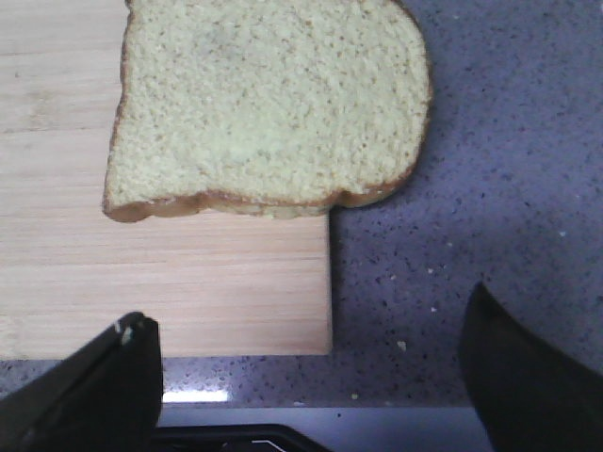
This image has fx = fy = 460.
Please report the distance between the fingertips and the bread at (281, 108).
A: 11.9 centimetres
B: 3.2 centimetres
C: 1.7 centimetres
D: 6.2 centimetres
A
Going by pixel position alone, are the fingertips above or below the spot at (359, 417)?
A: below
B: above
B
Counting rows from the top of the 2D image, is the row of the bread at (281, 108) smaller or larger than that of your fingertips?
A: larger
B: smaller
B
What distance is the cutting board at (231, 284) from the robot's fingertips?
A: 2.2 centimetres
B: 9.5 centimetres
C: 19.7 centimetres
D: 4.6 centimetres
B
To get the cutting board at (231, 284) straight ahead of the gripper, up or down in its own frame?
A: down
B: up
A
